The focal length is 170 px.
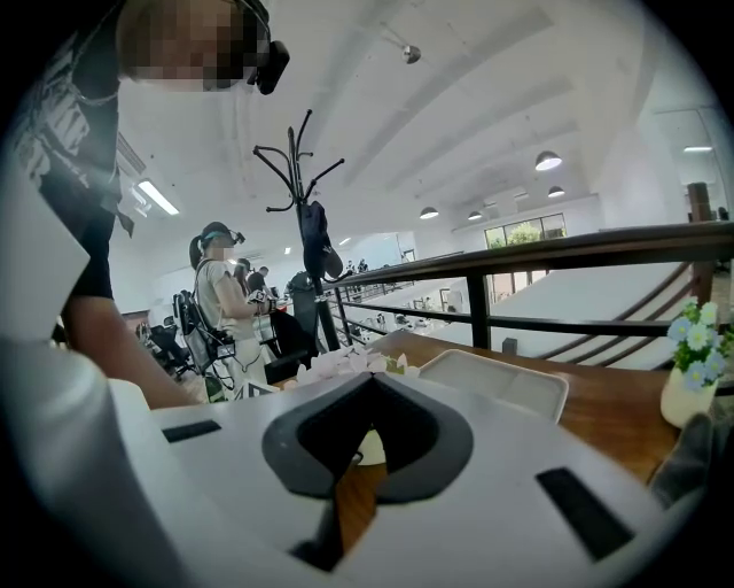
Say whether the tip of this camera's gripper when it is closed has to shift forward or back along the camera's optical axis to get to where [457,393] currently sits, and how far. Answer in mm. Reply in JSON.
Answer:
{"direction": "back", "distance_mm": 33}

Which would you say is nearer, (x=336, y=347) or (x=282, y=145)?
(x=336, y=347)

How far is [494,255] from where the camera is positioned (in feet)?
1.454

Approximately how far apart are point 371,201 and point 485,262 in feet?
16.395

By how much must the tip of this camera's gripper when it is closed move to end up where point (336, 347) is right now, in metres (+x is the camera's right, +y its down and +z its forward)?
(-0.129, 0.174, 0.554)

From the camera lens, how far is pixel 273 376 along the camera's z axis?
3.119 ft

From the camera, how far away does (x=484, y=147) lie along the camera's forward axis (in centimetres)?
287.6

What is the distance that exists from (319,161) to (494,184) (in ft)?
15.724

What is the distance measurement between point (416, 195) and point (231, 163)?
5002mm

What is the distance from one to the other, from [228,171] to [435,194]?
5.464 metres

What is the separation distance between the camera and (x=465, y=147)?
3.006 meters

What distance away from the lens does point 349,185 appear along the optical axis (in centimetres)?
427.0

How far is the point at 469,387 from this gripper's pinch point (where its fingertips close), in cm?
33.3

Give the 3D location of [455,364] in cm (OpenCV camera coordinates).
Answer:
(21.8, 19.2, 40.1)

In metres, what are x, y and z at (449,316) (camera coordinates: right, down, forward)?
(0.324, 0.110, 0.682)

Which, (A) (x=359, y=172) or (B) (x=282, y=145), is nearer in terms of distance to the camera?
(B) (x=282, y=145)

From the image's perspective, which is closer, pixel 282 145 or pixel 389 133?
pixel 282 145

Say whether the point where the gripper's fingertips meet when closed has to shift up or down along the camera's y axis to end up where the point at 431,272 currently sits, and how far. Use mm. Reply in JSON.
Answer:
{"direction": "up", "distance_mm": 121}

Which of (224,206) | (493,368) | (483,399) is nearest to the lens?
(483,399)

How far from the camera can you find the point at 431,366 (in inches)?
16.55

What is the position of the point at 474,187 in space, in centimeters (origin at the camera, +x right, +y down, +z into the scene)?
(313.2, -310.5, 436.7)

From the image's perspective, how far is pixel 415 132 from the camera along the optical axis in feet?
8.839

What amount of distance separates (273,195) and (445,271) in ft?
15.226

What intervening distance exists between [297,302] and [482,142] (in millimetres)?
4785

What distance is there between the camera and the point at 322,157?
300.3 centimetres

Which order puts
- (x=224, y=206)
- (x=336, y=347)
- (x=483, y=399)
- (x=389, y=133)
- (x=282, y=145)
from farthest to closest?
(x=224, y=206) → (x=389, y=133) → (x=282, y=145) → (x=336, y=347) → (x=483, y=399)

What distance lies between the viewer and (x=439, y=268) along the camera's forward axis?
62.2cm
